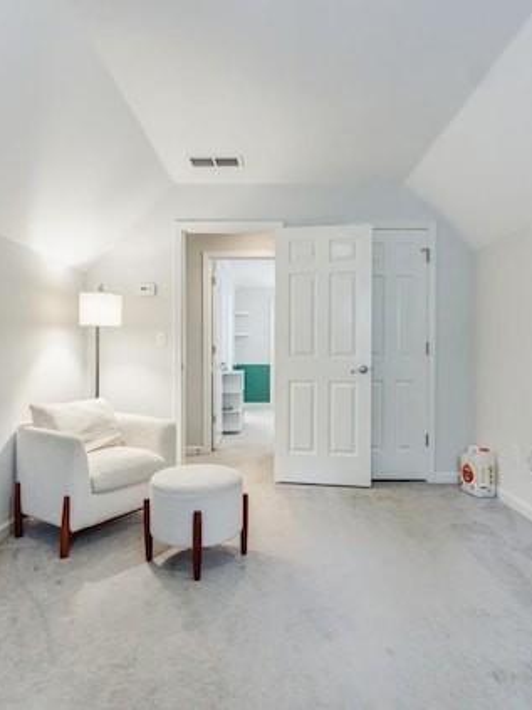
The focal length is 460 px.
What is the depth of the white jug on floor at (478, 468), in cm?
328.7
